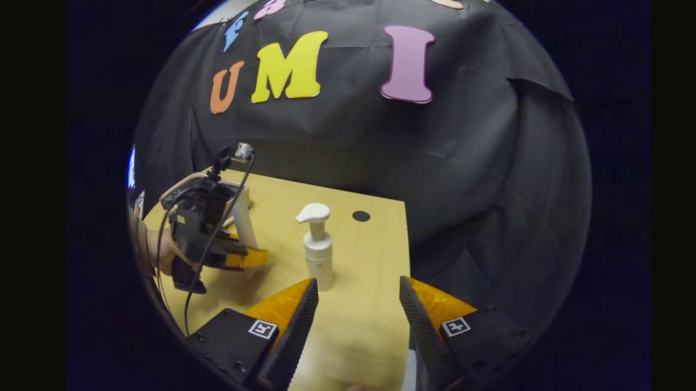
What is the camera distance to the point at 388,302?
1.102 feet

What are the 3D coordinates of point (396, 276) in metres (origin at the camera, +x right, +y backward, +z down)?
(0.107, -0.399, 0.203)

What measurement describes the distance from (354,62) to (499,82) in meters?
0.502

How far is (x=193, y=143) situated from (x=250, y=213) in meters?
0.793

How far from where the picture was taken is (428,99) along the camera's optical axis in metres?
0.522

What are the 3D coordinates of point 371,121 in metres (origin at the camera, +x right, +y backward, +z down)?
(0.072, -0.607, -0.273)

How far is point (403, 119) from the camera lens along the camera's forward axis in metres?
0.582

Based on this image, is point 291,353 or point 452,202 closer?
point 291,353

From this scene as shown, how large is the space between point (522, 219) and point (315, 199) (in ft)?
2.433

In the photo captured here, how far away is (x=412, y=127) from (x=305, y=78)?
1.374ft

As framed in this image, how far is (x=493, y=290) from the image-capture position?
542 millimetres

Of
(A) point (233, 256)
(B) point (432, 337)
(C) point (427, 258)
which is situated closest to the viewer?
(B) point (432, 337)

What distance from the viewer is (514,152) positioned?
1.741ft

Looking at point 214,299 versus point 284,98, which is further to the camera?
point 284,98

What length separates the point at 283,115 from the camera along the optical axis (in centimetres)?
66.5

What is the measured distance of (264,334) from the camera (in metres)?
0.060

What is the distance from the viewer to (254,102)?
26.26 inches
